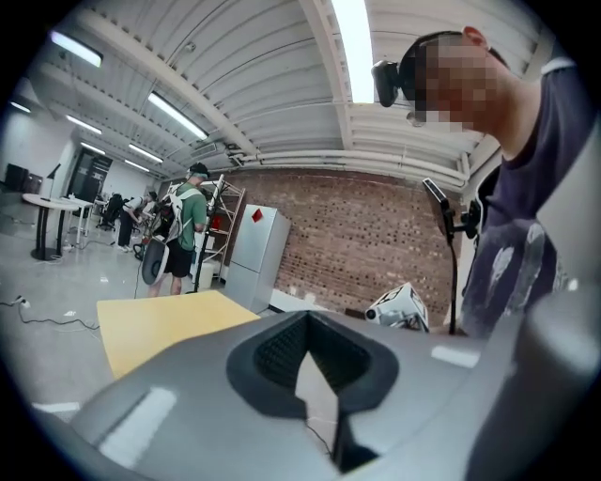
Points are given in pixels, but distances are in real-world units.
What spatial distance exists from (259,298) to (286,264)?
2.192 feet

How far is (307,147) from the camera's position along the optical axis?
2.293 meters

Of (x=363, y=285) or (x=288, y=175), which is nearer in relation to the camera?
(x=363, y=285)

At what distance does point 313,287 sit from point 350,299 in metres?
0.564

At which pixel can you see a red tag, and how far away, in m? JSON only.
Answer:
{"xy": [257, 216], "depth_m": 1.807}

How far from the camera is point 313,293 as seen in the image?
6.606ft

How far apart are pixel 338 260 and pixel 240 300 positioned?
144.8 centimetres

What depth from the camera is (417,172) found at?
1505mm

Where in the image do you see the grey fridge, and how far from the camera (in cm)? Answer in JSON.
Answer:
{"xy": [254, 263], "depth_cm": 172.4}

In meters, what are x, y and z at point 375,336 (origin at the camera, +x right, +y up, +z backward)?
(0.039, -0.054, -0.065)

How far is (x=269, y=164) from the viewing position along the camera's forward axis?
2.431 metres

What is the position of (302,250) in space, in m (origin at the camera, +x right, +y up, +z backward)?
(-0.030, -0.149, -2.172)

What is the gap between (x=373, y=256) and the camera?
1.818 meters

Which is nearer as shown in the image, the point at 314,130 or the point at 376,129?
the point at 376,129

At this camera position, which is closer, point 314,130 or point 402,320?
point 402,320

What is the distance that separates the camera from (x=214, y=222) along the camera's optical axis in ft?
7.911

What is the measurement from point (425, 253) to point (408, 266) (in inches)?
12.18

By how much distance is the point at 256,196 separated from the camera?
2660 millimetres

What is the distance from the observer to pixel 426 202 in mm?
1657
